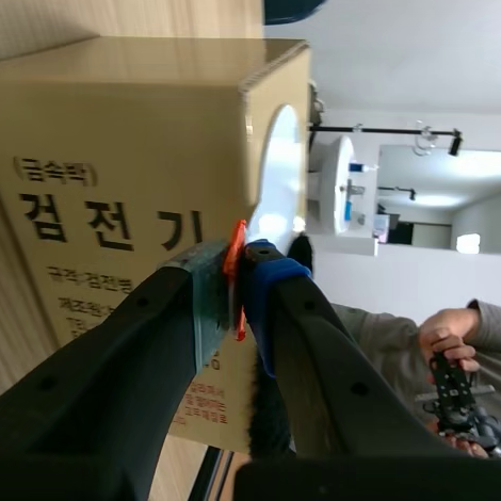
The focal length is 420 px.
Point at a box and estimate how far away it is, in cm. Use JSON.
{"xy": [123, 143], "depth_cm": 12.6}
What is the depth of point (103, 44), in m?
0.185
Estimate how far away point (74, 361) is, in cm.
6.7
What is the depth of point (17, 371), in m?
0.183
